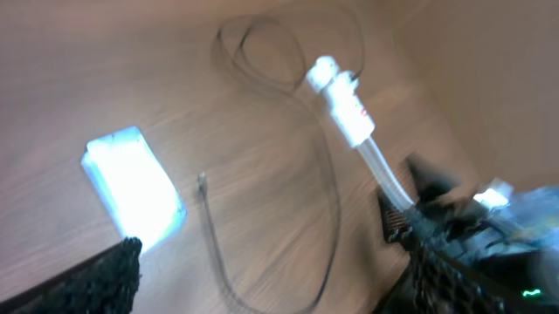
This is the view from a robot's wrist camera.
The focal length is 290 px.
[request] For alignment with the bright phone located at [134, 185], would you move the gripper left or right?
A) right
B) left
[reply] B) left
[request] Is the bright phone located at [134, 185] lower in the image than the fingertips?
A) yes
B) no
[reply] B) no
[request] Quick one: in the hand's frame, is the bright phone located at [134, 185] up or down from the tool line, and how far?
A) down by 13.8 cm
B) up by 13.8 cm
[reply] A) down by 13.8 cm
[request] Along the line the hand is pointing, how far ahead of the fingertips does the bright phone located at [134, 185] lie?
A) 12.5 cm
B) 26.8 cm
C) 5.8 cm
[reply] B) 26.8 cm
